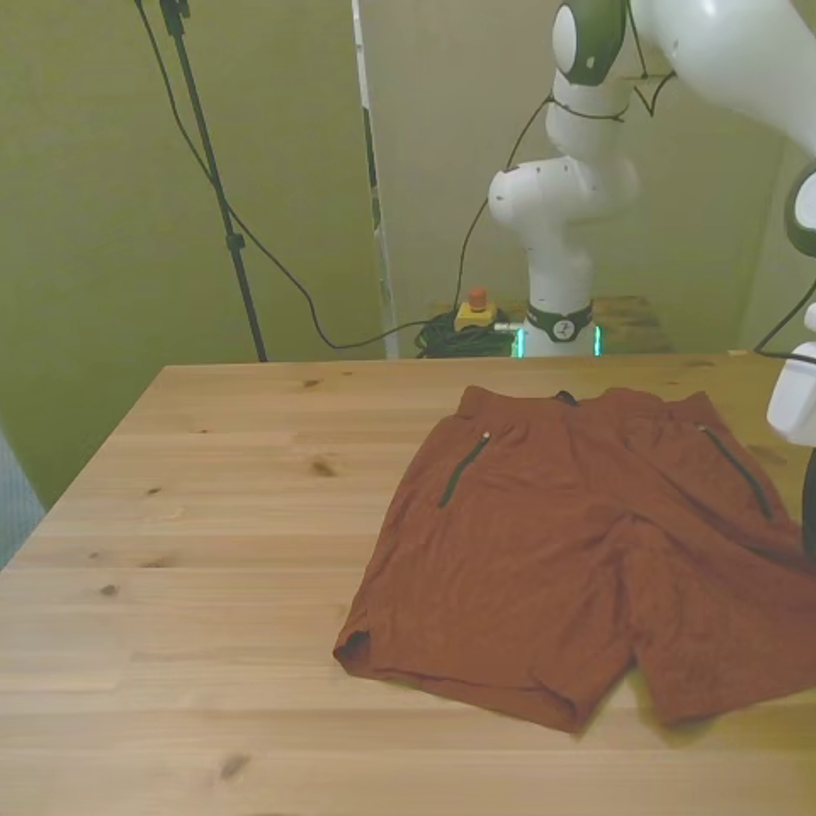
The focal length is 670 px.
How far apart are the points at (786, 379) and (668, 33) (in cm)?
37.4
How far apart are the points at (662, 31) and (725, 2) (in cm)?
7.6
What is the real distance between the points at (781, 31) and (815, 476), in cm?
39.2
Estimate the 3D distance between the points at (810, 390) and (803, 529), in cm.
13.2
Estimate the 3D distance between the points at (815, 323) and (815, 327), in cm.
0.2
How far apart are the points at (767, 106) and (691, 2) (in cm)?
11.9
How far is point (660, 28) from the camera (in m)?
0.660
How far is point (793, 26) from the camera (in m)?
0.590
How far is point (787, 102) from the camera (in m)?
0.629
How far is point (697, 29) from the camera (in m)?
0.611
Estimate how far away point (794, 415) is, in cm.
47.9
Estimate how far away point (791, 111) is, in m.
0.634
